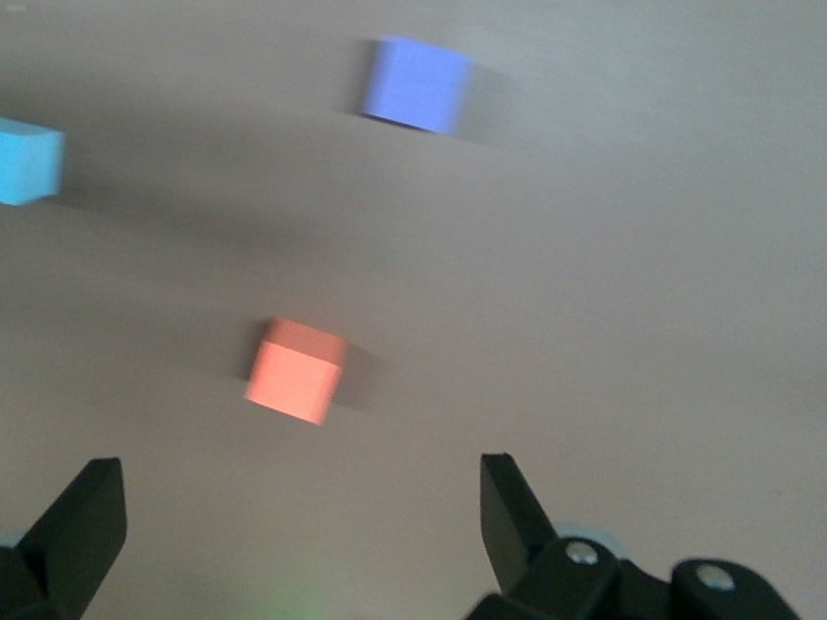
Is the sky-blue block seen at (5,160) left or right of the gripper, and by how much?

left 10.5 inches

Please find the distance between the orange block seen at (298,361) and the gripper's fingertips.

14.2 inches

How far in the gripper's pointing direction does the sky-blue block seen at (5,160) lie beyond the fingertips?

13.8 inches

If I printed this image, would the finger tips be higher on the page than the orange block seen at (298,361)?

no

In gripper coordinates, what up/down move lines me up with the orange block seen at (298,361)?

down 3.2 inches

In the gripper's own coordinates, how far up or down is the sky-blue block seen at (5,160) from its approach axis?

up 3.6 inches

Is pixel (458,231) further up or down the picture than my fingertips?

up

